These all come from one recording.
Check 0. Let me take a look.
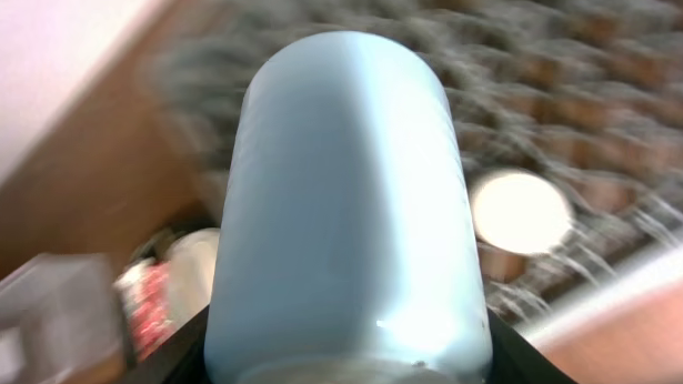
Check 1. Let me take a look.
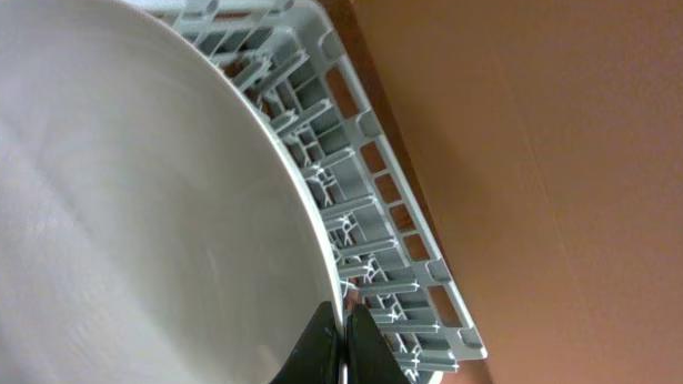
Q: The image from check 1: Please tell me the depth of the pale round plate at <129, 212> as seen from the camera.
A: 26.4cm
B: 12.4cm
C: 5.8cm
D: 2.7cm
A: B
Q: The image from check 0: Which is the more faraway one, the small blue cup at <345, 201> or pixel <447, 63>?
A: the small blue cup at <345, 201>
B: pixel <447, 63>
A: B
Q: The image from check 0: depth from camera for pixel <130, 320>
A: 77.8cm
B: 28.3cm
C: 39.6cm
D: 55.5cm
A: D
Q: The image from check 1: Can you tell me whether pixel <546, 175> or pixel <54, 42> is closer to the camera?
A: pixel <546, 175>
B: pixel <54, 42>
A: B
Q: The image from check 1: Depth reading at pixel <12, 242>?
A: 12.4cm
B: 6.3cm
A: A
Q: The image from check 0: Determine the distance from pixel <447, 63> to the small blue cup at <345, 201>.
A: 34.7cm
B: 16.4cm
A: A
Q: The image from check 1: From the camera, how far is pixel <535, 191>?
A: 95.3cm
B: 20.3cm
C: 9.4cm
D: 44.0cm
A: D
